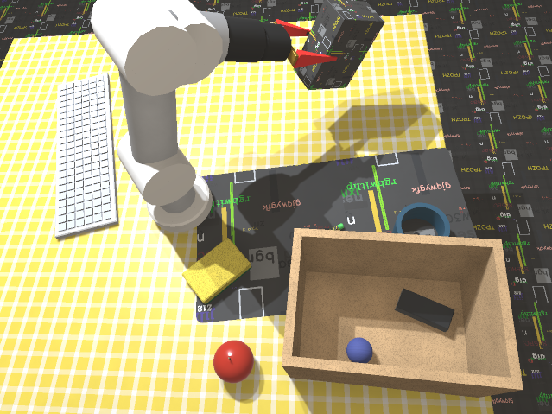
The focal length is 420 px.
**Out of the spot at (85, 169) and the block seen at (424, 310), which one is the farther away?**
the spot at (85, 169)

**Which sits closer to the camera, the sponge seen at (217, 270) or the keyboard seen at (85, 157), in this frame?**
the sponge

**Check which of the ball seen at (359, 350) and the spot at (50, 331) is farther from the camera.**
the spot at (50, 331)

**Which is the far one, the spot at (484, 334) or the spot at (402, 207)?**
the spot at (402, 207)

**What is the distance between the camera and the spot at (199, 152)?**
about 943 millimeters

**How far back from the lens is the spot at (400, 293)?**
about 752 millimeters

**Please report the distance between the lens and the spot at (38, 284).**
about 835 millimeters

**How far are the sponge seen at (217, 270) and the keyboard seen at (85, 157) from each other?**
about 427 millimeters

